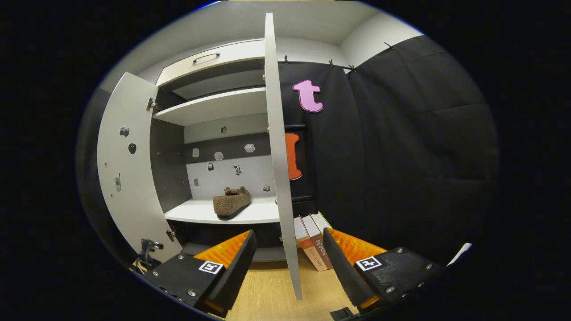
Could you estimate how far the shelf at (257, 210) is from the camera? 19.8 inches
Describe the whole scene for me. A white cabinet stands with its doors open, and a brown shoe sits on one of its shelves. Black fabric hangs to the right, with a pink letter t and an orange shape near it. Two gripper fingers with orange inner faces reach in from the bottom over a light wood surface.
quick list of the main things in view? open cabinet, brown shoe, pink and orange letters, black curtain, gripper fingers
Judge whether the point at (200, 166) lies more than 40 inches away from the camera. No
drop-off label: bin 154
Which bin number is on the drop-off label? bin 154
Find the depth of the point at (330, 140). 34.9 inches
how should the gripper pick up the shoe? Grip gently across the sides, lift straight up
